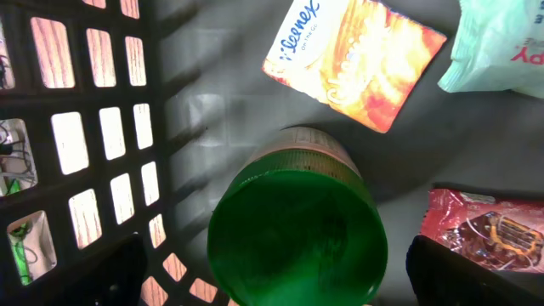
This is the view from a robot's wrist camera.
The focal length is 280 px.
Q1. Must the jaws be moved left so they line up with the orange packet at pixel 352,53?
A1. no

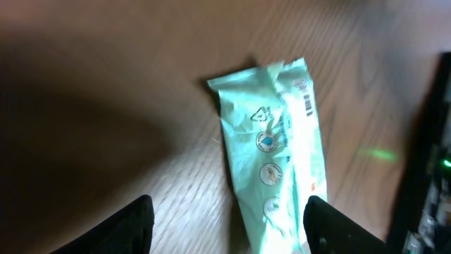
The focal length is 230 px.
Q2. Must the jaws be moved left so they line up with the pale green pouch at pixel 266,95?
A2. no

